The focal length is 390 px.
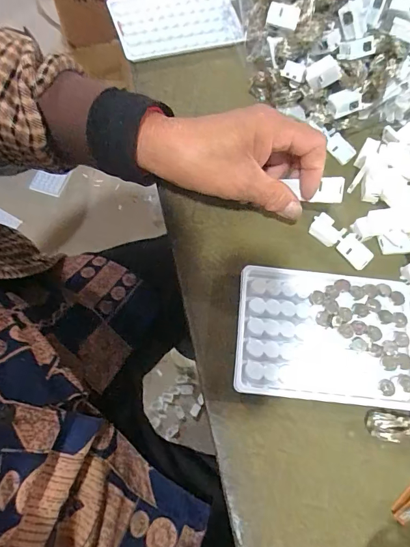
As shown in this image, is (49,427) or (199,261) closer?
(49,427)

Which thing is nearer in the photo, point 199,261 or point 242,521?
point 242,521

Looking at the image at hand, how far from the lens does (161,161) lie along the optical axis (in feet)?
0.90

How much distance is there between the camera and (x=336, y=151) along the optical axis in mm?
360

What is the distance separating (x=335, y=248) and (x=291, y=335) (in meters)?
0.09

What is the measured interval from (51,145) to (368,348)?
11.05 inches

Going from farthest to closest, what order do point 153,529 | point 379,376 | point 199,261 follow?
1. point 153,529
2. point 199,261
3. point 379,376

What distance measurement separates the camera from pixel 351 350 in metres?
0.29

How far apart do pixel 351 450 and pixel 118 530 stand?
0.23 metres

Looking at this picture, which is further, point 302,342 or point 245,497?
point 302,342

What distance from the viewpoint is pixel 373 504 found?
0.26 m

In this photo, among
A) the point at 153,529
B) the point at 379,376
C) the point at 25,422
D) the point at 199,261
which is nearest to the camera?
the point at 25,422

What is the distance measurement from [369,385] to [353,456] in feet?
0.16

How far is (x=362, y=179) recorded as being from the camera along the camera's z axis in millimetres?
336

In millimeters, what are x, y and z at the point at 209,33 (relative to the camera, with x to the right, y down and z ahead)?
(6, -256, 404)

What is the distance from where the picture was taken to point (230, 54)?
398 mm

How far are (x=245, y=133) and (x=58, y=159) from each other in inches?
5.76

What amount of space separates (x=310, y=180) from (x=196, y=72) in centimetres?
19.0

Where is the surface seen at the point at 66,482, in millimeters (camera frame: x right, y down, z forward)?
(-101, 152, 297)

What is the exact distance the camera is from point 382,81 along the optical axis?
1.030ft

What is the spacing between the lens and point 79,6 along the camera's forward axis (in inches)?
44.98

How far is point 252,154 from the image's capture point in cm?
26.8

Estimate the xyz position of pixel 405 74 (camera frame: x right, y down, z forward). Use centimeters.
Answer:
(17.8, -17.7, 33.6)
